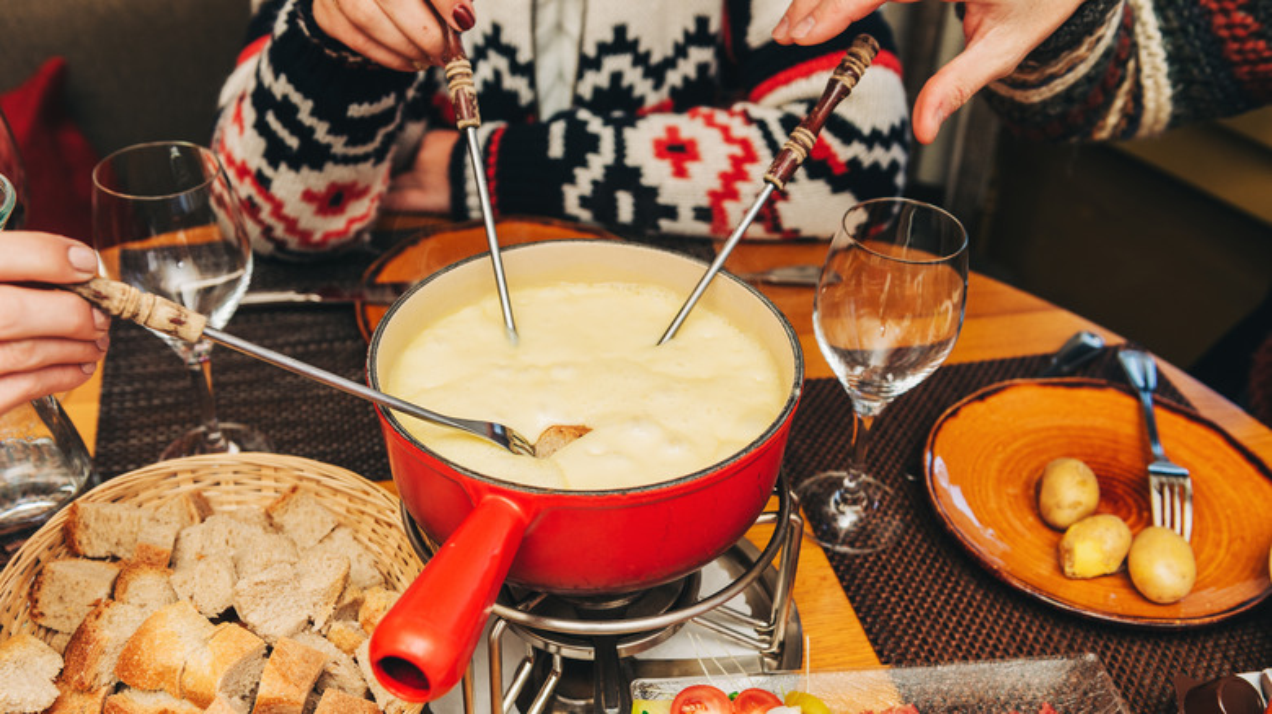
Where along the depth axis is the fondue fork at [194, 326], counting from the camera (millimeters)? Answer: Around 554 mm.
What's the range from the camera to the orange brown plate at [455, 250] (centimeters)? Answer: It's 96.4 cm away.
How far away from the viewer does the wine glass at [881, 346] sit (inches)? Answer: The wine glass at [881, 346] sits about 28.6 in away.
